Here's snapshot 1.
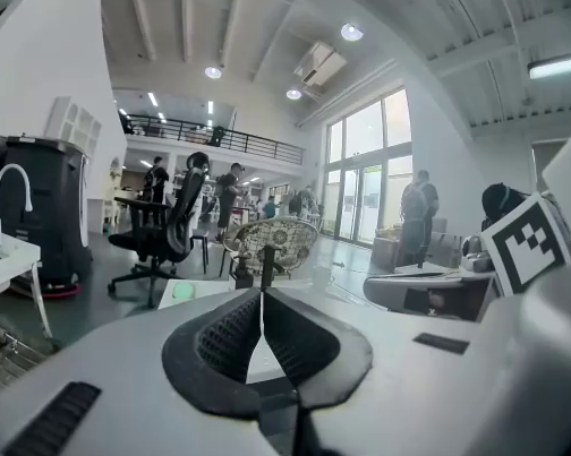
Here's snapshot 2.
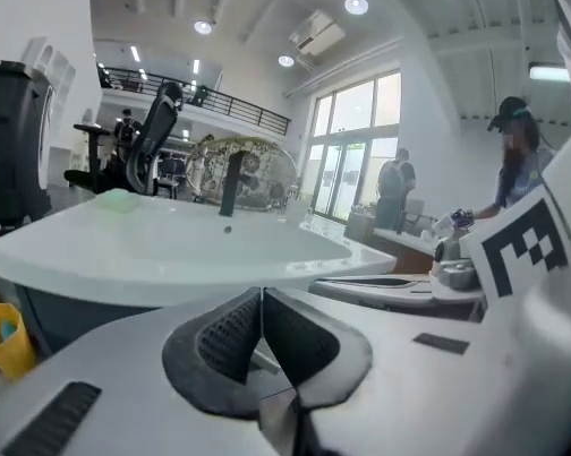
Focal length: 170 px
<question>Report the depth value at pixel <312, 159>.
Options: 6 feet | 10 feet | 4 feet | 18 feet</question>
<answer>18 feet</answer>
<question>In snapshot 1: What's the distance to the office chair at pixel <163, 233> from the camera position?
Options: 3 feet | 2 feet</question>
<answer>3 feet</answer>
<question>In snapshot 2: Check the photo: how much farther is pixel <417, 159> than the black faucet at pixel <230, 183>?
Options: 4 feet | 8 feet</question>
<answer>8 feet</answer>
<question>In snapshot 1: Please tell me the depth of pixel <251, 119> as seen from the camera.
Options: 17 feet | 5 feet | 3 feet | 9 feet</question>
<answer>17 feet</answer>
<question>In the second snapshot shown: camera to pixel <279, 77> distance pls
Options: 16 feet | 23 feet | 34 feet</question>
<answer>16 feet</answer>
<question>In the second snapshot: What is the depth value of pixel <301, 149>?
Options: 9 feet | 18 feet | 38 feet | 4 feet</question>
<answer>18 feet</answer>
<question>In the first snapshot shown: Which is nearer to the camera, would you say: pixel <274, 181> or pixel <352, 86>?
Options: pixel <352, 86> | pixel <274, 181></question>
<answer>pixel <352, 86></answer>
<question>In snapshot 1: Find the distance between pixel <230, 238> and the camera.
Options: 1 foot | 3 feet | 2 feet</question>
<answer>3 feet</answer>
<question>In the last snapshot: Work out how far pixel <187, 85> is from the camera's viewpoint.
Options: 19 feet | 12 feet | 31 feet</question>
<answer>12 feet</answer>
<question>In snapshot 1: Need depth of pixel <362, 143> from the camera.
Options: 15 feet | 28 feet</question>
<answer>15 feet</answer>
